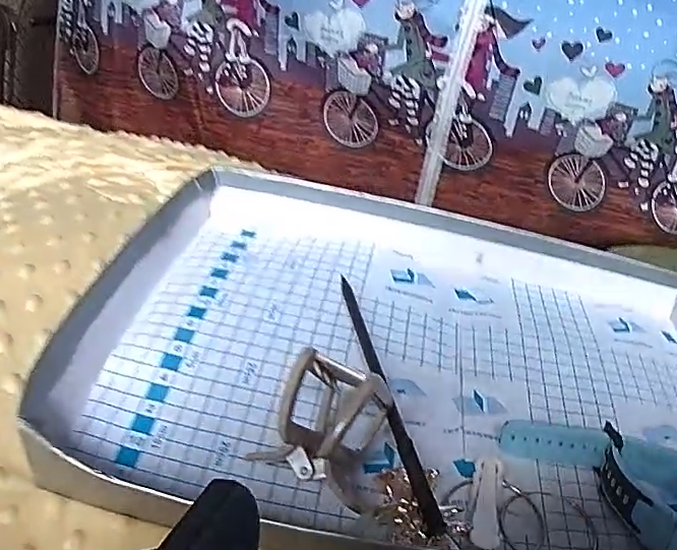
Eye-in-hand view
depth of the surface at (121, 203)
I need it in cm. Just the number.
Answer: 39.5
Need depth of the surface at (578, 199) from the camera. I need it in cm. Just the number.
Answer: 93.4
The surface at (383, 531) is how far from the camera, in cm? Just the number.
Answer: 23.1
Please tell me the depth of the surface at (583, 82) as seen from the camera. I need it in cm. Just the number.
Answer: 83.3
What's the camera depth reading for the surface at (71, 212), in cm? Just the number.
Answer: 36.3
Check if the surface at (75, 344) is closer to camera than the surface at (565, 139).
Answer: Yes
